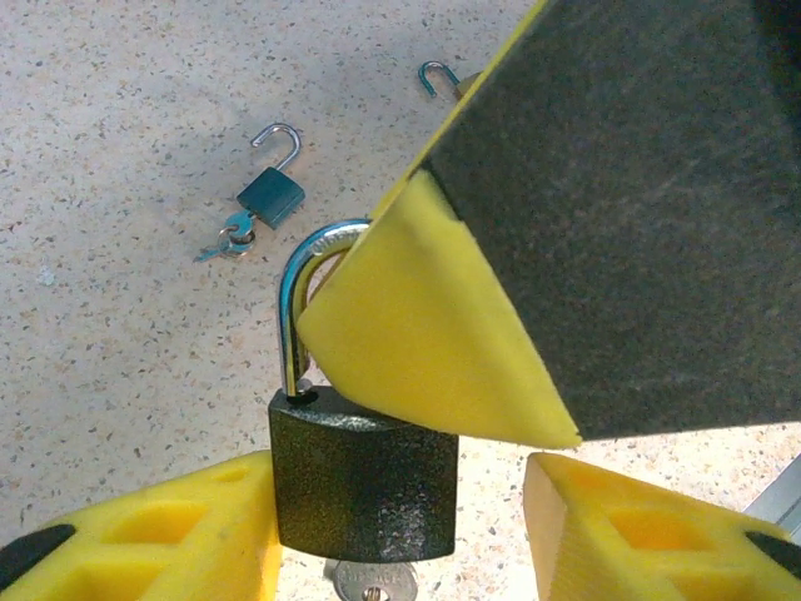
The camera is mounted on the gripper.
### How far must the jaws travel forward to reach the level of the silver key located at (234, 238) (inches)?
The silver key located at (234, 238) is 6.2 in ahead.

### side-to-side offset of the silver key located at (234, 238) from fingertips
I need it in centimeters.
8.6 cm left, more or less.

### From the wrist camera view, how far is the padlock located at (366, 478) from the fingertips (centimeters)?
I'd put it at 1.7 cm.

